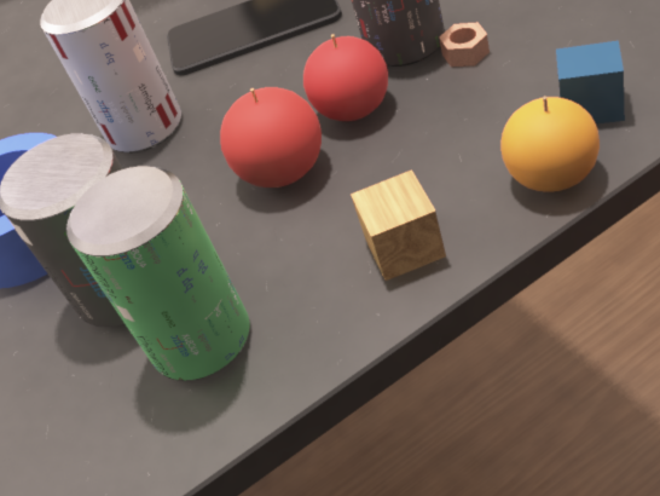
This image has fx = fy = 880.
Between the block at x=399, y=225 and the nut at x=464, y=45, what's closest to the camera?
Of the block at x=399, y=225 and the nut at x=464, y=45, the one in front from the camera's view is the block.
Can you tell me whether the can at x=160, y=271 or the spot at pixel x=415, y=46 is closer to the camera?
Of the can at x=160, y=271 and the spot at pixel x=415, y=46, the one in front from the camera's view is the can at x=160, y=271.
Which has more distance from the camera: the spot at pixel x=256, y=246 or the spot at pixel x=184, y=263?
Of the spot at pixel x=184, y=263 and the spot at pixel x=256, y=246, the one farther from the camera is the spot at pixel x=256, y=246.
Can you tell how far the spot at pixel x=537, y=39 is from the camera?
The spot at pixel x=537, y=39 sits 67.4 centimeters from the camera.
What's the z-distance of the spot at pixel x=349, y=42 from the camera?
From where the picture was taken, the spot at pixel x=349, y=42 is about 63.2 centimeters away.
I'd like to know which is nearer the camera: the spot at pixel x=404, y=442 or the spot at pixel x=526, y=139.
Of the two, the spot at pixel x=404, y=442 and the spot at pixel x=526, y=139, the one nearest the camera is the spot at pixel x=526, y=139.
